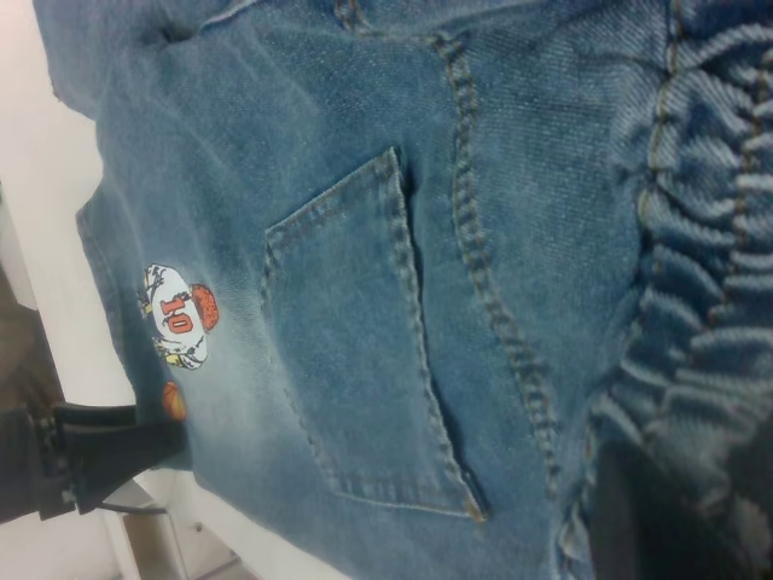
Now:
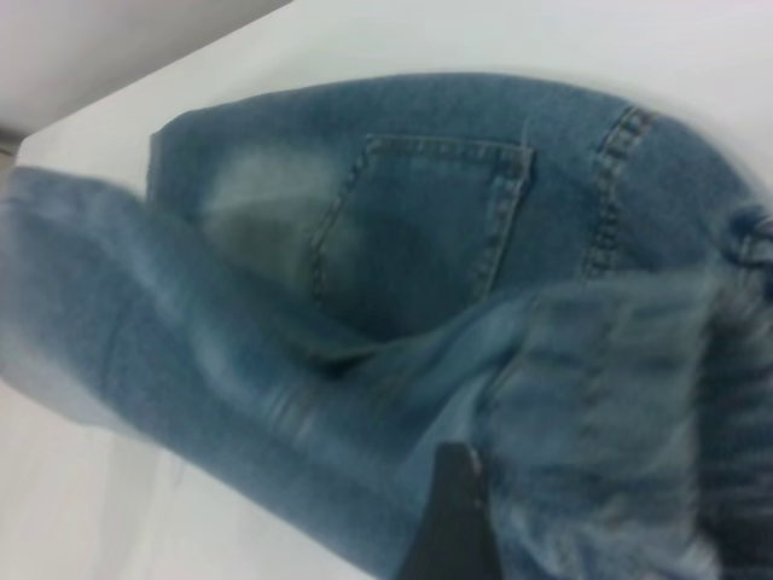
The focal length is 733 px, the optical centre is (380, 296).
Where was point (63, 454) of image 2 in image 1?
[68, 199]
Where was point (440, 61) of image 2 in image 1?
out of view
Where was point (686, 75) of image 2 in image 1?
out of view
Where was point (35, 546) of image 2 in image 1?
[85, 302]
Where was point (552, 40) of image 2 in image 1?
out of view
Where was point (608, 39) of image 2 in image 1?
out of view
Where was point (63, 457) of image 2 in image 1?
[69, 201]
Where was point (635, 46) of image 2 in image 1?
out of view
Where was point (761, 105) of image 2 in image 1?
out of view
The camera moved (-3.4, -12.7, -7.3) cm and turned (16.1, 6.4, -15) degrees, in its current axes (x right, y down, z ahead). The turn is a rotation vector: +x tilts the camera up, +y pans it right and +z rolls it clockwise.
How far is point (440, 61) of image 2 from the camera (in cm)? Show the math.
In image 1: out of view, so can't triangulate
Depth ≈ 40.5 cm
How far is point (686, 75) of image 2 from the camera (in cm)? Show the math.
In image 1: out of view, so can't triangulate
Depth ≈ 28.9 cm
